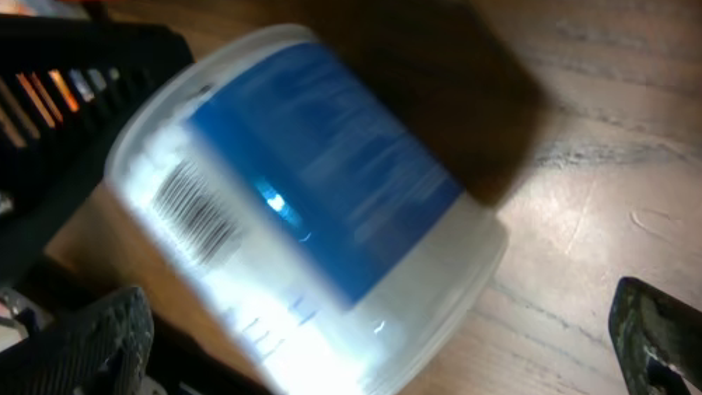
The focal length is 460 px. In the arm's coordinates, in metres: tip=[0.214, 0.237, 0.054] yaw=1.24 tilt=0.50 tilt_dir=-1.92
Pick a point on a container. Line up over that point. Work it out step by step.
Container: pixel (325, 236)
Spot straight below the gripper: (395, 291)
Error right in the image ~ -0.017 m
Error up in the image ~ 0.012 m
Image right, in the arm's axes = (cos(yaw), sin(yaw)) = (cos(1.24), sin(1.24)) = (0.325, 0.946)
Image up, in the arm's axes = (-sin(yaw), cos(yaw)) = (-0.946, 0.325)
Move = error right * image right + error up * image up = -0.017 * (0.325, 0.946) + 0.012 * (-0.946, 0.325) = (-0.017, -0.012) m
New position = tip + move = (0.214, 0.237) + (-0.017, -0.012) = (0.197, 0.225) m
Distance to move = sqrt((-0.017)**2 + (-0.012)**2) = 0.021 m
Already lined up (within 0.02 m)? 0.021 >= 0.02, so no
